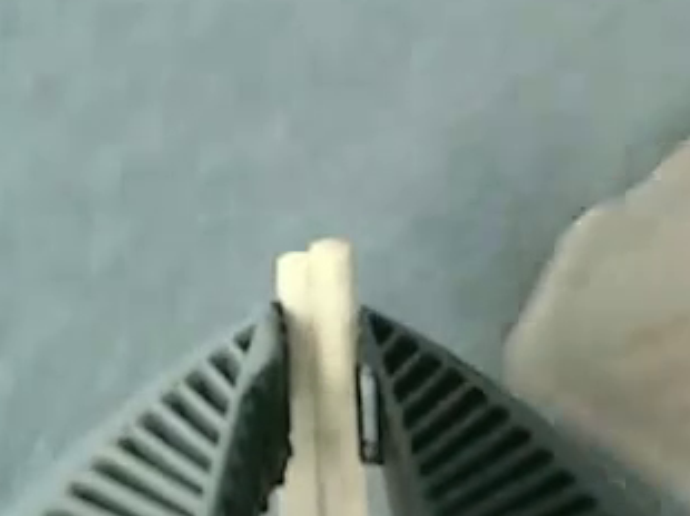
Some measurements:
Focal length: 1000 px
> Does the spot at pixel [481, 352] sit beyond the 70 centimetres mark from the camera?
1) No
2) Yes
1
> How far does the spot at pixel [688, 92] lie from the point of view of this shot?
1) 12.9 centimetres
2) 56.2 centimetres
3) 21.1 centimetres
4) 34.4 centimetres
4
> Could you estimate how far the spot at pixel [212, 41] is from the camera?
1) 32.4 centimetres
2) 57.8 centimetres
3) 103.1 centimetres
1
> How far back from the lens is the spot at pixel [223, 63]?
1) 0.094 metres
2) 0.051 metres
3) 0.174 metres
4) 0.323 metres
4
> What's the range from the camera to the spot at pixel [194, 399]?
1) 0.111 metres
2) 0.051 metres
1
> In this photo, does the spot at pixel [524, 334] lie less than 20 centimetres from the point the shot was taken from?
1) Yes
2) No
2
